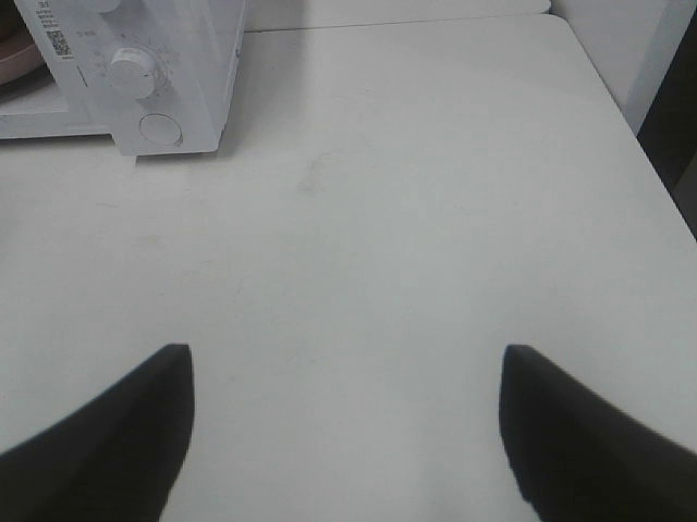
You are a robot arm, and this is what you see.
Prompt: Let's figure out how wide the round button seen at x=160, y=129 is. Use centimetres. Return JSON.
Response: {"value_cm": 3.6}

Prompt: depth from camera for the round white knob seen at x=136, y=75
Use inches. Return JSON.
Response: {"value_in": 17.1}

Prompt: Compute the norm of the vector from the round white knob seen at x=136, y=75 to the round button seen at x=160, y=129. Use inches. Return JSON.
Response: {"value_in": 2.7}

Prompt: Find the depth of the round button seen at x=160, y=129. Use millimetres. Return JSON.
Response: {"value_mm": 496}

